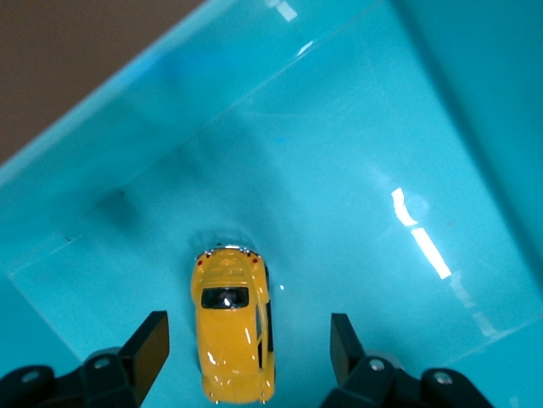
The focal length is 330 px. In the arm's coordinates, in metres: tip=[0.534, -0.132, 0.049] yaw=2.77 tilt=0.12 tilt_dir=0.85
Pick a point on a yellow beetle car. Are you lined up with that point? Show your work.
Yellow beetle car: pixel (231, 321)
Spot straight below the gripper: (255, 303)
Error right in the picture ≈ -0.014 m
Error up in the picture ≈ -0.011 m
Picture right, in the arm's axes = (cos(yaw), sin(yaw)) = (cos(2.77), sin(2.77)) = (-0.932, 0.363)
Picture up, in the arm's axes = (-sin(yaw), cos(yaw)) = (-0.363, -0.932)
Move = error right · picture right + error up · picture up = -0.014 · (-0.932, 0.363) + (-0.011) · (-0.363, -0.932) = (0.017, 0.005) m
Target = tip + move = (0.534, -0.132) + (0.017, 0.005) = (0.551, -0.127) m
Length of the move = √(0.017² + 0.005²) = 0.018 m
Lined up (within 0.02 m)? 0.018 < 0.02, so yes
